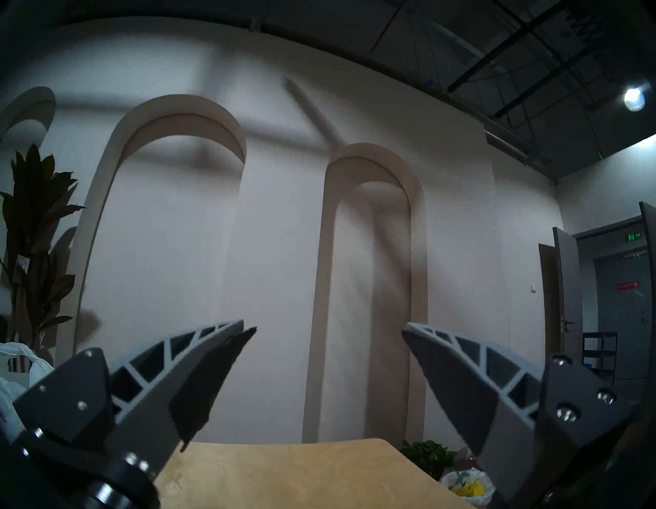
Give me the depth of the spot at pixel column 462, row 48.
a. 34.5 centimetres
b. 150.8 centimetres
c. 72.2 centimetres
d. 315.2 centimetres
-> d.
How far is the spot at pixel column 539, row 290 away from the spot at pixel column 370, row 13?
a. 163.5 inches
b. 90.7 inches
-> a.
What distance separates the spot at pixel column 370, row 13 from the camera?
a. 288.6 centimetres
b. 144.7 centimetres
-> a.
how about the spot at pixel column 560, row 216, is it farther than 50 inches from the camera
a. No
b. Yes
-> b.
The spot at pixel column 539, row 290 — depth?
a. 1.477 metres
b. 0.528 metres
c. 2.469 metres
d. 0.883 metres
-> c.
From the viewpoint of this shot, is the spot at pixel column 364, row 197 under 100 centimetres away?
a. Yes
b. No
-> b.
